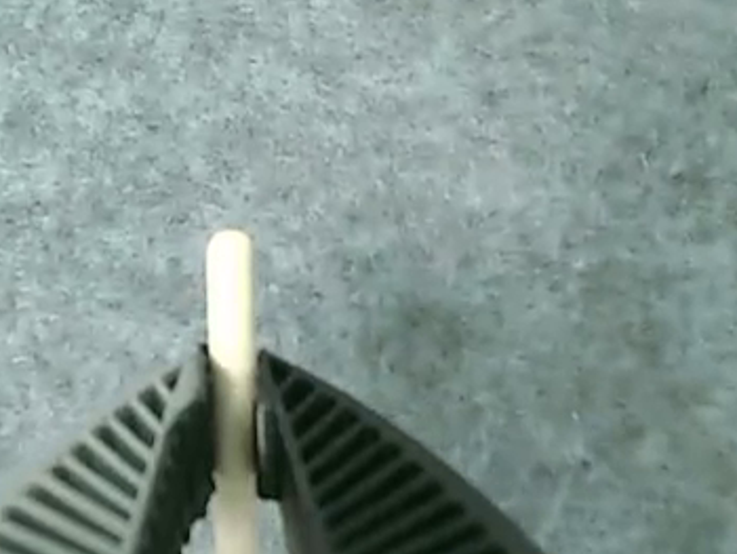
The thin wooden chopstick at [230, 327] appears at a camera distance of 12.8 cm.
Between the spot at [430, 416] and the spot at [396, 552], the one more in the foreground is the spot at [396, 552].
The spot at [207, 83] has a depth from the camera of 21.2 cm.
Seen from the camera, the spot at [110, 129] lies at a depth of 21.0 cm.
